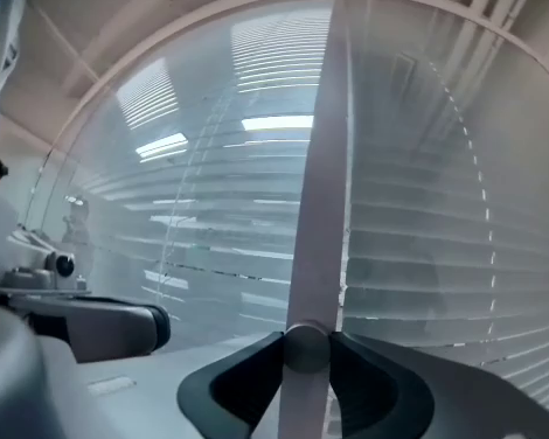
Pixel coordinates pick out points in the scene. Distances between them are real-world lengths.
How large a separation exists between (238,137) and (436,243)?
10.24 inches

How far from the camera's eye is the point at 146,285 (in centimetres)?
20.3

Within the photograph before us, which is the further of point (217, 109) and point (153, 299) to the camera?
point (217, 109)

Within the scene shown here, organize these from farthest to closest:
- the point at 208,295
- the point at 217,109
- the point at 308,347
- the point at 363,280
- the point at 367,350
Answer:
the point at 217,109
the point at 208,295
the point at 363,280
the point at 308,347
the point at 367,350

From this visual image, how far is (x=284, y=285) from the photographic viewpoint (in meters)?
0.150

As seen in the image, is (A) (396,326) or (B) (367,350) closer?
(B) (367,350)

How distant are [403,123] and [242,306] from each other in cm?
26.8

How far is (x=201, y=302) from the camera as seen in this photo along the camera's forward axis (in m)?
0.170

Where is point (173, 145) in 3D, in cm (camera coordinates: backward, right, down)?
(-28.5, -17.4, -12.8)

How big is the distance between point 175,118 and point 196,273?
12.42 inches

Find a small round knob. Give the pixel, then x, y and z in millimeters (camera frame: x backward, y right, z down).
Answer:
[306,348], at (-84, 16, 74)

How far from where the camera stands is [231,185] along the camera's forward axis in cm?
20.8

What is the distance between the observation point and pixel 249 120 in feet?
0.795

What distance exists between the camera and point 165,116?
0.343 meters

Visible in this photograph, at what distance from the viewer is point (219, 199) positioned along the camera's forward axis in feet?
0.680

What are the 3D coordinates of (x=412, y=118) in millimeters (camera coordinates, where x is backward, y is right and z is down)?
(-164, 160, -131)

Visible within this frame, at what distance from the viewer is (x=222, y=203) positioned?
0.666 ft

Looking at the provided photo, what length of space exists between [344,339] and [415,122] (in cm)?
24.2
